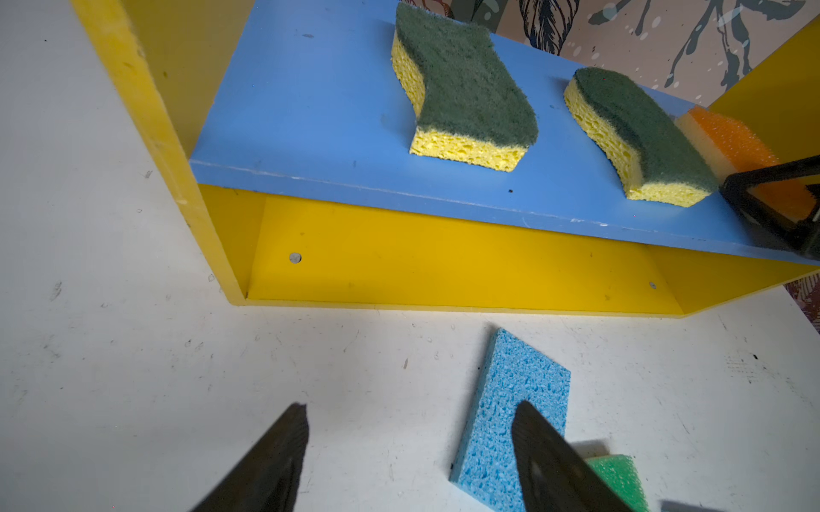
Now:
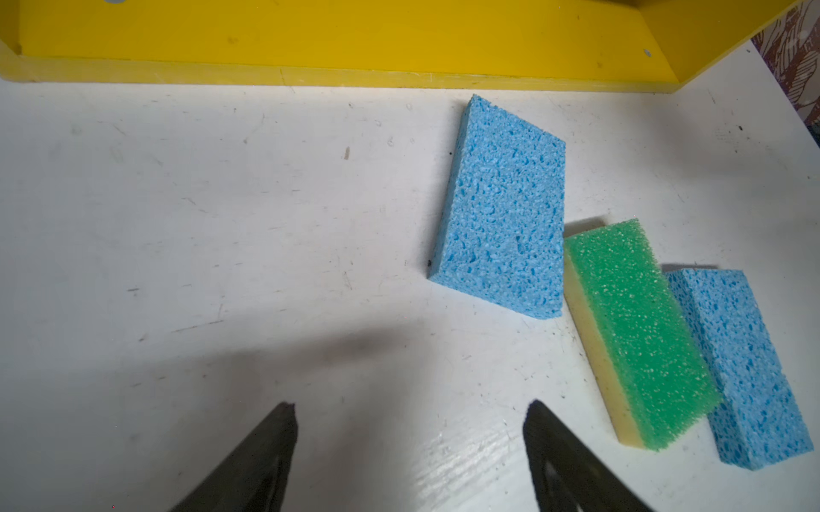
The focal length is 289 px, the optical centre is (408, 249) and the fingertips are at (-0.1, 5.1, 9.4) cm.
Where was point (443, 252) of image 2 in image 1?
[463, 465]
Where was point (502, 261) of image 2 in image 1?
[507, 480]
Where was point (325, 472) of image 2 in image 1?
out of view
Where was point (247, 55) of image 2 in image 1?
[357, 294]
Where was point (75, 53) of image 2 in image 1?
[270, 295]
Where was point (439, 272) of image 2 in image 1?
[457, 482]
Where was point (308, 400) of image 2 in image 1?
out of view
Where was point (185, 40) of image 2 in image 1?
[325, 285]
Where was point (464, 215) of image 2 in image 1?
[482, 434]
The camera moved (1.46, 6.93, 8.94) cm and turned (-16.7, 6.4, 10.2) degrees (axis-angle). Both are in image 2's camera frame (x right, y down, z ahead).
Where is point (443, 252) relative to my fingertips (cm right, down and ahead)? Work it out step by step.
Same point in image 1: (463, 465)
Lens distortion: small, but non-square pixels can throw off triangulation
Estimated depth ≈ 14.9 cm
Right of the camera = (x - centre x) · depth / focal length = (443 - 408) · 14.9 / 289 = 1.8 cm
Down from the camera = (y - centre y) · depth / focal length = (252 - 249) · 14.9 / 289 = 0.2 cm
From the fingertips = (right, down, depth) - fingertips = (1.8, 0.2, 14.9) - (-0.1, 5.1, 9.4) = (1.9, -4.9, 5.5) cm
Between the fingers? no
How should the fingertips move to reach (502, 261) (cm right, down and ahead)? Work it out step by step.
Same point in image 1: (507, 480)
Lens distortion: small, but non-square pixels can throw off triangulation
Estimated depth ≈ 16.0 cm
Right of the camera = (x - centre x) · depth / focal length = (502 - 408) · 16.0 / 289 = 5.2 cm
Down from the camera = (y - centre y) · depth / focal length = (261 - 249) · 16.0 / 289 = 0.7 cm
From the fingertips = (right, down, depth) - fingertips = (5.2, 0.7, 16.0) - (-0.1, 5.1, 9.4) = (5.3, -4.4, 6.6) cm
Between the fingers? no
